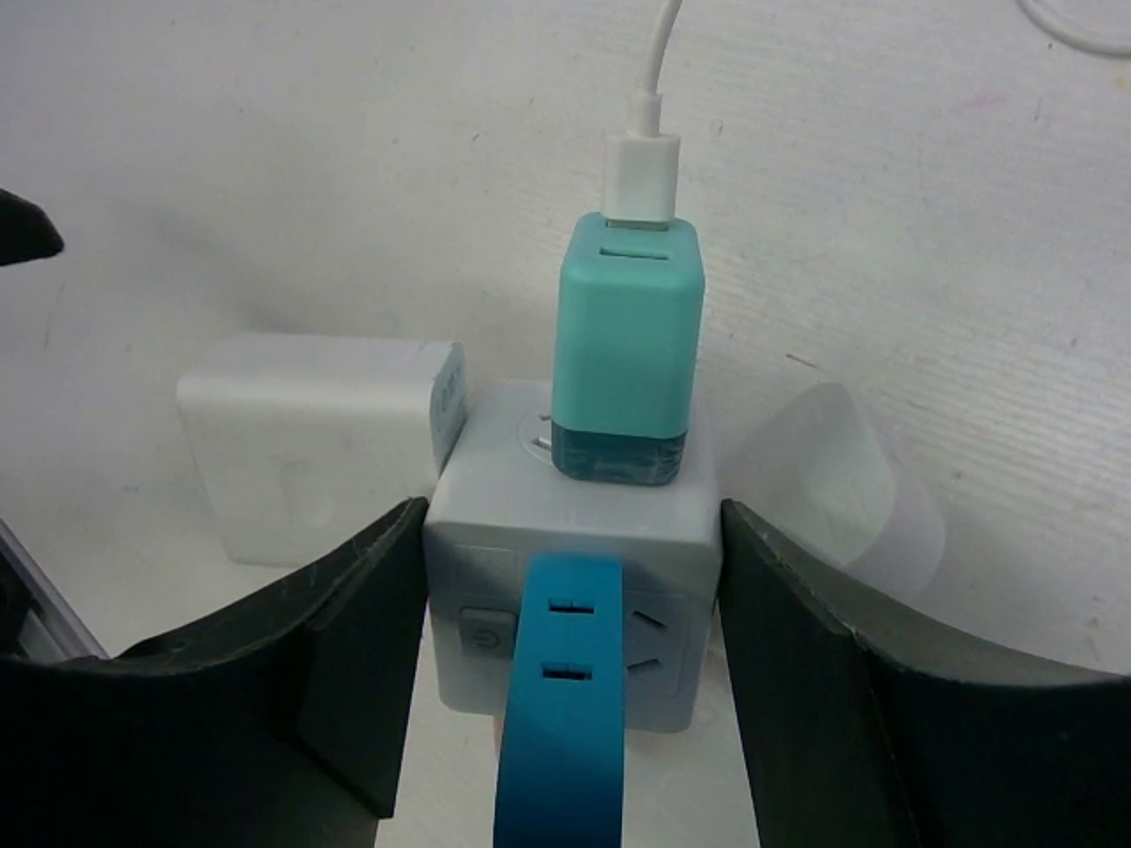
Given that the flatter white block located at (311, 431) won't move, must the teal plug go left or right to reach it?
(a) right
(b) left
b
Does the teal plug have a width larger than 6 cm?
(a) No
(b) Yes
a
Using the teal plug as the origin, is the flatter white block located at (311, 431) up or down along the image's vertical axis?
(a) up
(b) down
b
